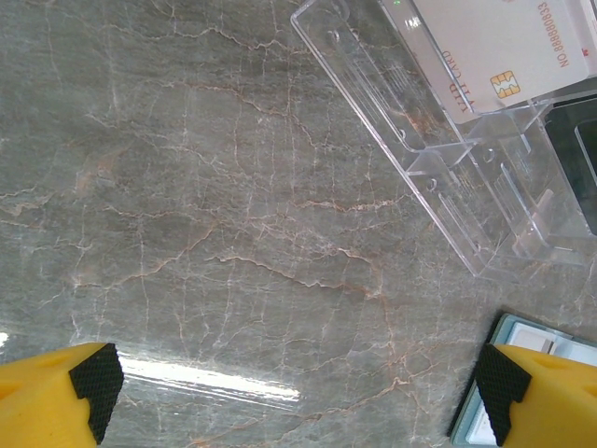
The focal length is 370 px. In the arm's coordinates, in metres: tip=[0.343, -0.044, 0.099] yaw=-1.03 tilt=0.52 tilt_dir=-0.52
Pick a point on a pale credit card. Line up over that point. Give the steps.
Pale credit card: at (510, 51)
Going straight down, the gripper lands at: (215, 265)
Error right in the picture ≈ 0.112 m
Error up in the picture ≈ 0.091 m
Picture right, in the arm's axes = (cos(yaw), sin(yaw)) = (cos(-1.03), sin(-1.03)) = (0.515, -0.857)
Picture up, in the arm's axes = (-sin(yaw), cos(yaw)) = (0.857, 0.515)
Move = error right × picture right + error up × picture up = 0.112 × (0.515, -0.857) + 0.091 × (0.857, 0.515) = (0.136, -0.049) m
Goal = tip + move = (0.343, -0.044) + (0.136, -0.049) = (0.479, -0.093) m
Length of the move = √(0.136² + (-0.049)²) = 0.145 m
Lined up to begin with (within 0.02 m)? 0.145 ≥ 0.02, so no
